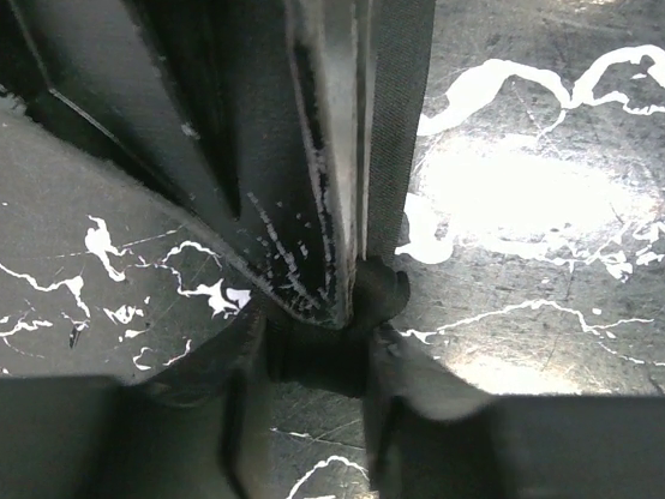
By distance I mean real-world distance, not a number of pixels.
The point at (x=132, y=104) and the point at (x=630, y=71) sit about 139 mm from each other.
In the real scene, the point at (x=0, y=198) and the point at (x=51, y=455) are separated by 162 mm, point to point.
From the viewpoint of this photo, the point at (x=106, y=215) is 158 mm away.
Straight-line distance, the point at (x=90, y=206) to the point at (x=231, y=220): 89 mm.
